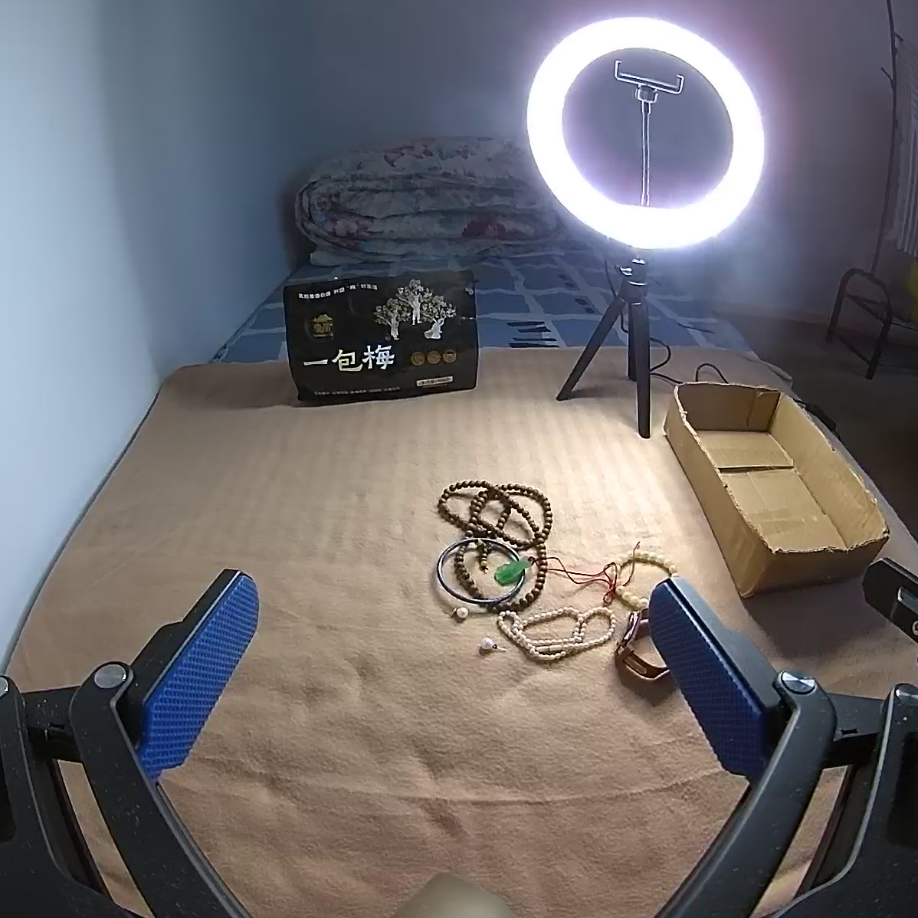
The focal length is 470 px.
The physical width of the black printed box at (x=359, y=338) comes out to 0.148 m.
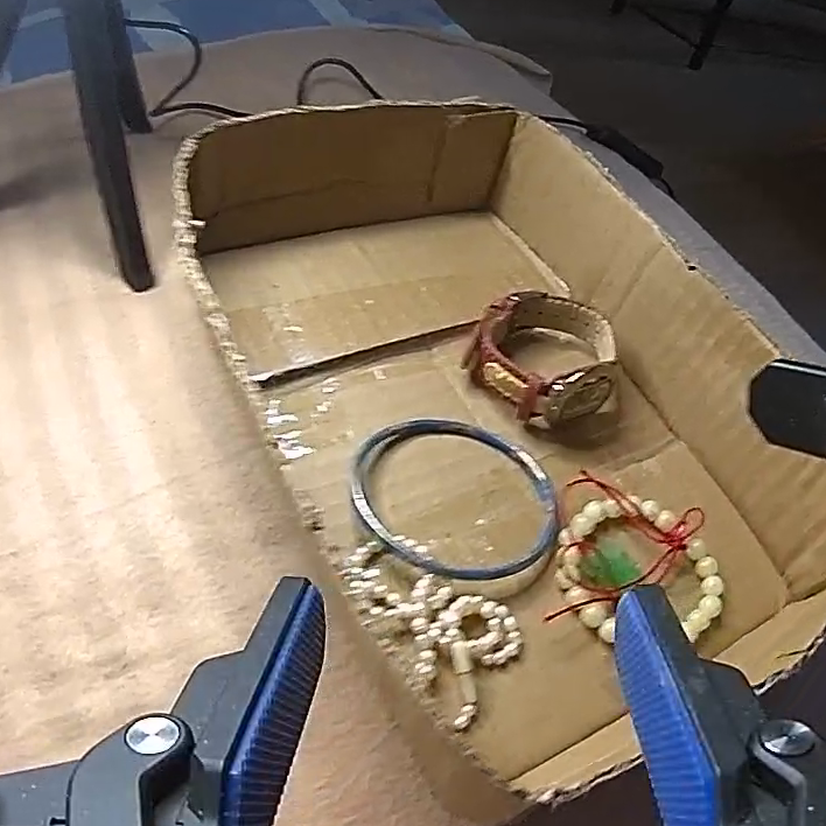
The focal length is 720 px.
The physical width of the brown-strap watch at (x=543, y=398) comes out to 0.056 m.
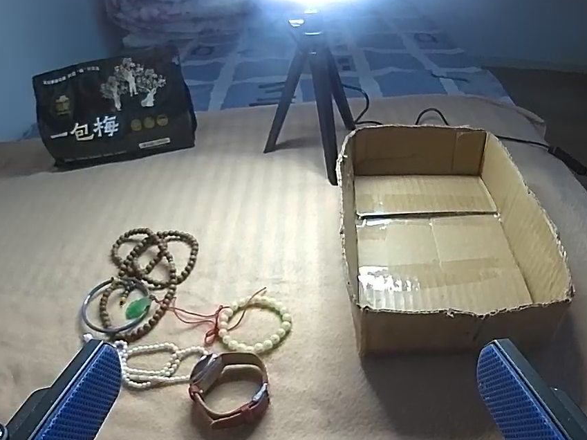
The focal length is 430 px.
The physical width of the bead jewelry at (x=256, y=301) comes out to 0.061 m.
